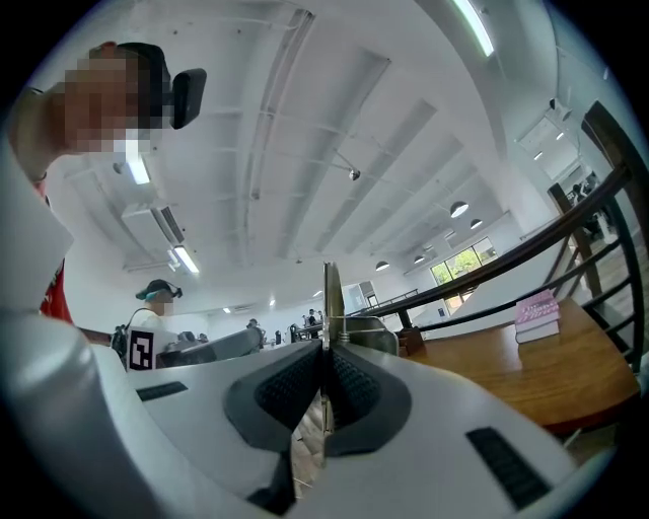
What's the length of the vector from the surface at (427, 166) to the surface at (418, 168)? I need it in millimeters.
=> 306 mm
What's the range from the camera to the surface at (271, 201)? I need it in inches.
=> 117 in
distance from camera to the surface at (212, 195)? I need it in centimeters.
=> 223 cm
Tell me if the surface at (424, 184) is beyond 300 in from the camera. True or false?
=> False
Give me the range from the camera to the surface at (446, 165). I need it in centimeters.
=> 307 cm
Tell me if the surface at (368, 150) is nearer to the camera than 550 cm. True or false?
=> True
